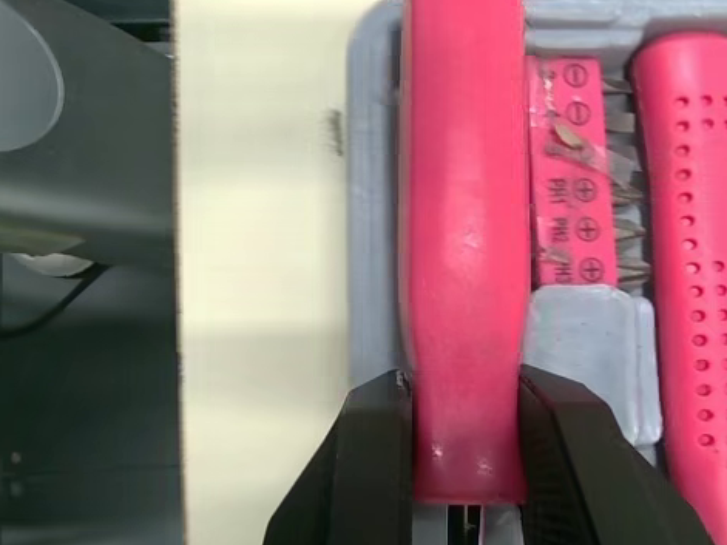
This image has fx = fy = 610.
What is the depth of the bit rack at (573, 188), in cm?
12.1
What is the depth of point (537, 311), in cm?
11.1
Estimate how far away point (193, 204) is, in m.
0.130
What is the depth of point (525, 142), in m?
0.097
